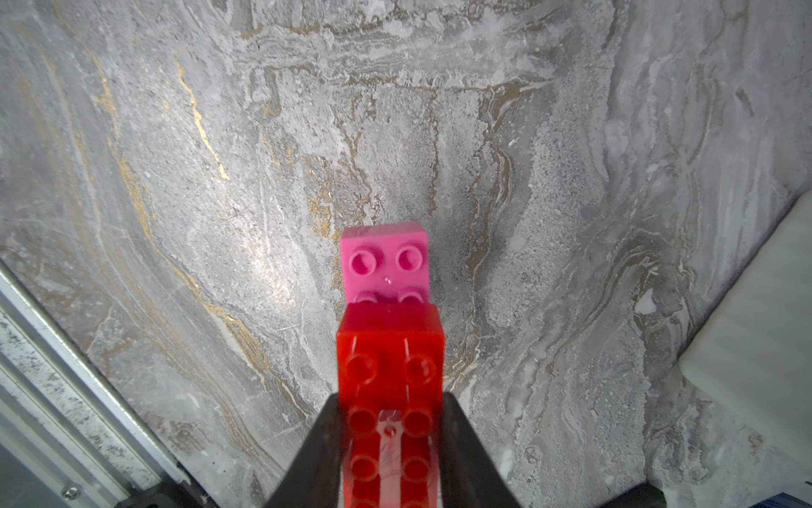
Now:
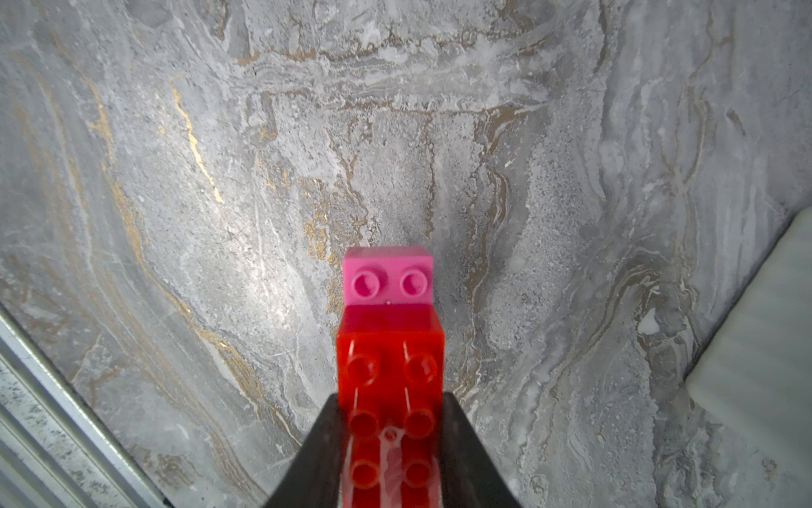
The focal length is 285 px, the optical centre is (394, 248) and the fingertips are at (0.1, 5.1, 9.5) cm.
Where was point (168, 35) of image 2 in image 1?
[170, 6]
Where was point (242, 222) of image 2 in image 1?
[247, 198]
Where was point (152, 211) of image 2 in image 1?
[159, 186]
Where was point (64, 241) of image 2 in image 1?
[73, 215]
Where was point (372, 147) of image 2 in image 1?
[376, 124]
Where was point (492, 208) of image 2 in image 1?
[495, 187]
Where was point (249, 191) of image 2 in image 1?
[254, 168]
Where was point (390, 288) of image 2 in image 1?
[386, 265]
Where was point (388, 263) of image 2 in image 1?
[384, 241]
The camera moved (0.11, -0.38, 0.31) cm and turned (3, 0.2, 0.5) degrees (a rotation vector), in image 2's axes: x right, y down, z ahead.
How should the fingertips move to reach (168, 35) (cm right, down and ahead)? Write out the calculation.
In image 1: (170, 6)
Lens distortion: small
Without the rotation = (170, 6) rotated by (-3, -0.2, -0.5) degrees = (176, 32)
Parallax in x = 176 - 168 = 8 px, too small to triangulate
Estimated depth ≈ 15.2 cm
Right of the camera ≈ -12.1 cm
Down from the camera ≈ -10.6 cm
From the fingertips = (right, down, depth) - fingertips = (-12.1, -10.6, 15.2) - (0.1, 5.1, 9.5) = (-12.2, -15.7, 5.7) cm
Between the fingers? no
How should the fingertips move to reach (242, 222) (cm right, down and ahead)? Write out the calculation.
In image 1: (247, 198)
Lens distortion: small
Without the rotation = (247, 198) rotated by (-3, -0.2, -0.5) degrees = (247, 214)
Parallax in y = 214 - 222 = -8 px, too small to triangulate
Estimated depth ≈ 17.8 cm
Right of the camera = (x - centre x) * depth / focal length = (242 - 394) * 17.8 / 285 = -9.5 cm
Down from the camera = (y - centre y) * depth / focal length = (222 - 248) * 17.8 / 285 = -1.6 cm
From the fingertips = (right, down, depth) - fingertips = (-9.5, -1.6, 17.8) - (0.1, 5.1, 9.5) = (-9.6, -6.7, 8.3) cm
Between the fingers? no
